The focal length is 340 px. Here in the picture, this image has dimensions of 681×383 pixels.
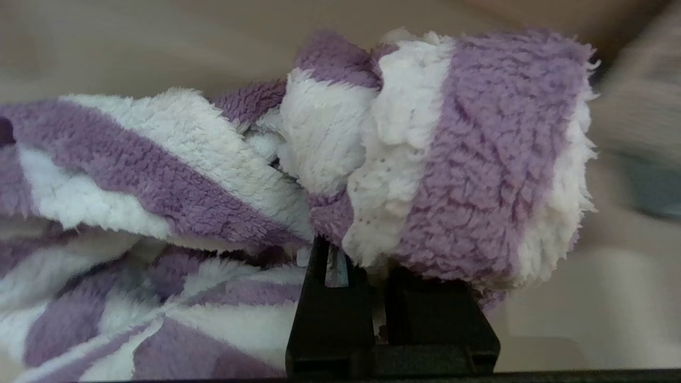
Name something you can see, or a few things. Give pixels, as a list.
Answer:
- towel (426, 149)

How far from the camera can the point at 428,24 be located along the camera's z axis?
16.9cm

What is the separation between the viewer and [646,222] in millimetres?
208
